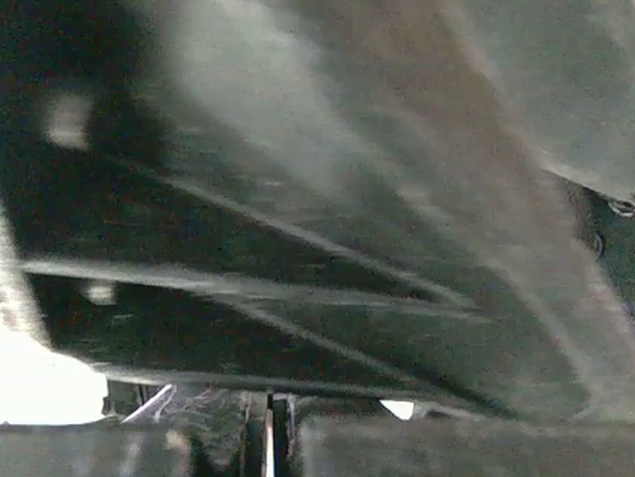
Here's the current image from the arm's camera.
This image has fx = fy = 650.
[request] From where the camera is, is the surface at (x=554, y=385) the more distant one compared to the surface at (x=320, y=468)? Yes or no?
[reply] yes
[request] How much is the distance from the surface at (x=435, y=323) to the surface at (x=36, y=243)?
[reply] 4.1cm
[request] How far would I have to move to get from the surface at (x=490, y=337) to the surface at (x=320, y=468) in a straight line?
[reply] 4.2cm
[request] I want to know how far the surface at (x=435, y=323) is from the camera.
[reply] 7.0cm
